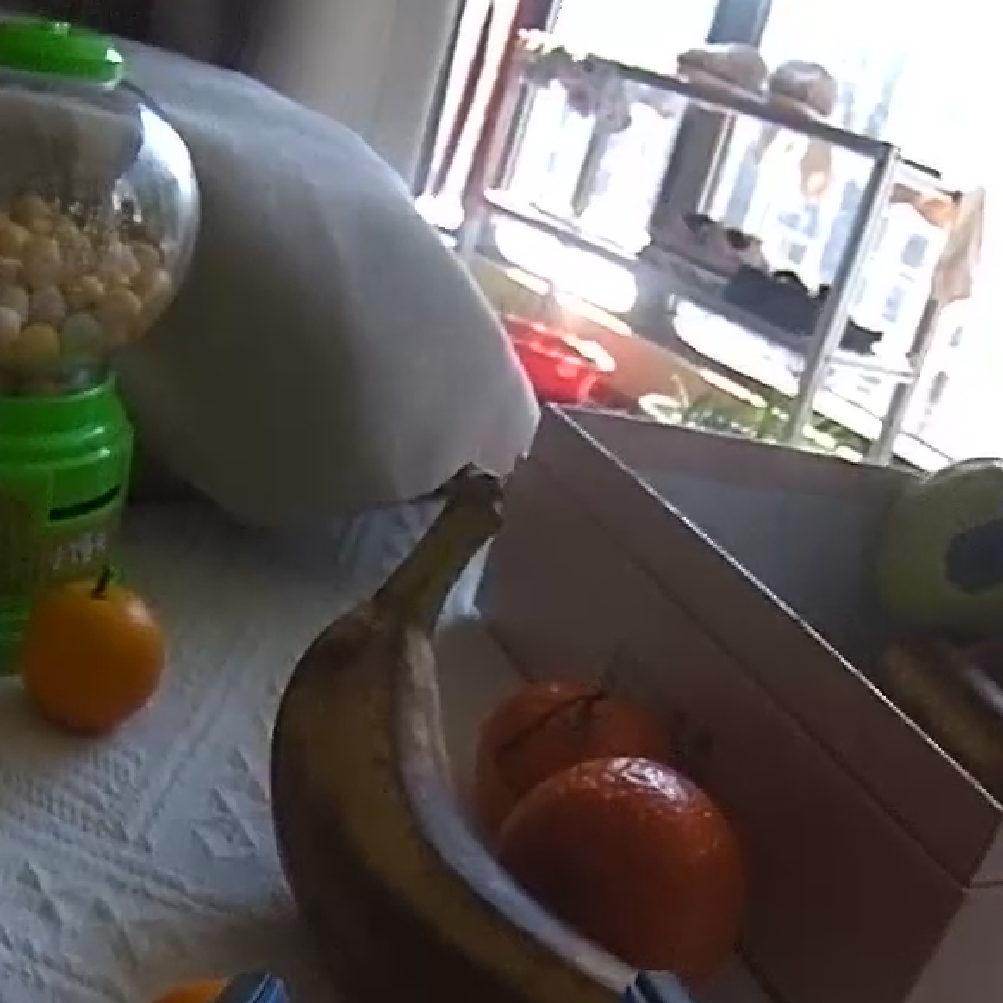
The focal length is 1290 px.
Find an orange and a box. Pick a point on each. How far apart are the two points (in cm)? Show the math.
Orange: at (621, 845), depth ≈ 23.0 cm
Box: at (928, 922), depth ≈ 22.7 cm
Offset across the image ≈ 6.0 cm
Depth offset = 23.0 - 22.7 = 0.3 cm
Total distance = √(offset across the image² + depth offset²) = √(6.0² + 0.3²) = 6.0 cm
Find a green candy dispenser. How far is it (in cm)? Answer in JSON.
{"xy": [18, 183], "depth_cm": 26.4}
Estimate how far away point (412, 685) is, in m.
0.246
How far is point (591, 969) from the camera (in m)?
0.201
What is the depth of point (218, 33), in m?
0.522
